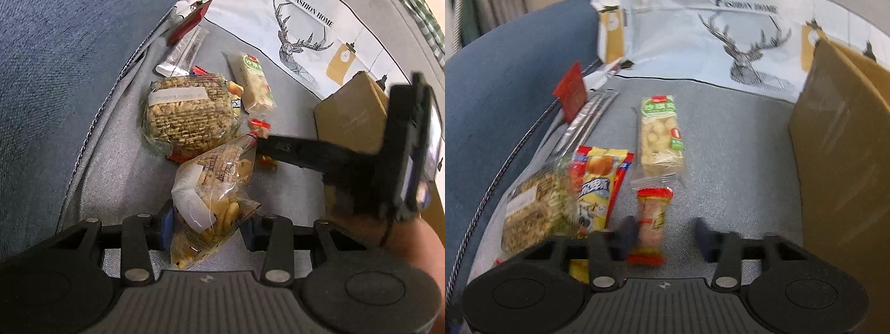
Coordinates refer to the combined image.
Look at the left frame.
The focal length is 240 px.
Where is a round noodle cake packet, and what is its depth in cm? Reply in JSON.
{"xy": [189, 113], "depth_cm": 20.1}
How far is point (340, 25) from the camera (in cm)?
48.2
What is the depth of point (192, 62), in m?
0.30
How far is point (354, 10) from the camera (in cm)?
45.7
